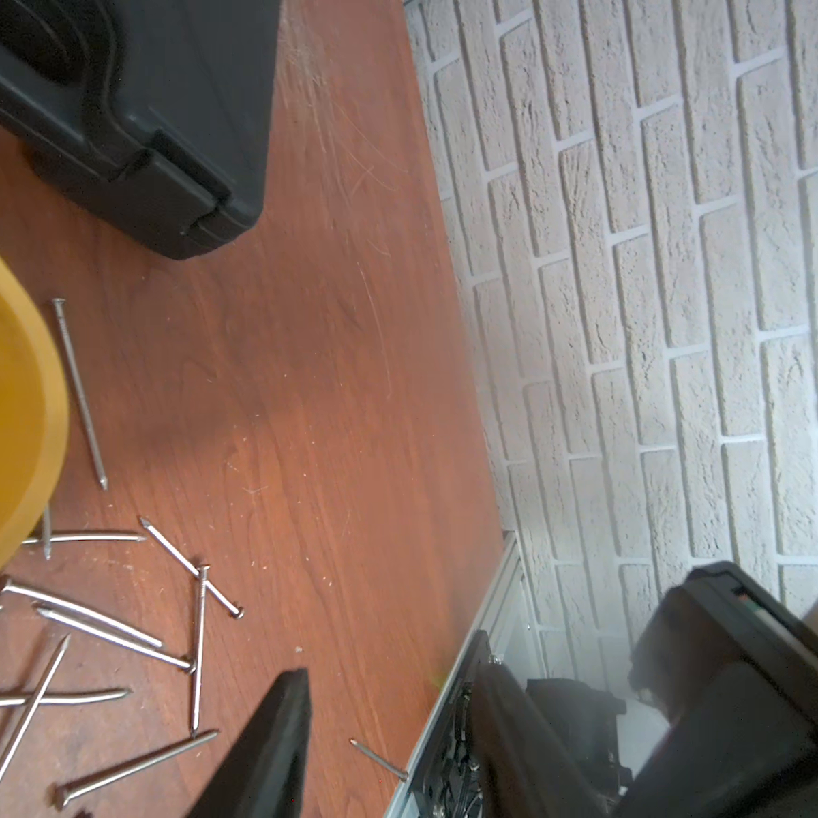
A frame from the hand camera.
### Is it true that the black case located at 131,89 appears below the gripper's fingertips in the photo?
No.

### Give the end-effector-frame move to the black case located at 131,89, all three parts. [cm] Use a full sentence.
The displacement from the fingertips to the black case located at 131,89 in the end-effector frame is 9.0 centimetres left, 11.2 centimetres up and 12.4 centimetres forward.

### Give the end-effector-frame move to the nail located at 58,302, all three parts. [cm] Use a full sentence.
The displacement from the fingertips to the nail located at 58,302 in the end-effector frame is 13.7 centimetres left, 4.5 centimetres up and 12.4 centimetres forward.

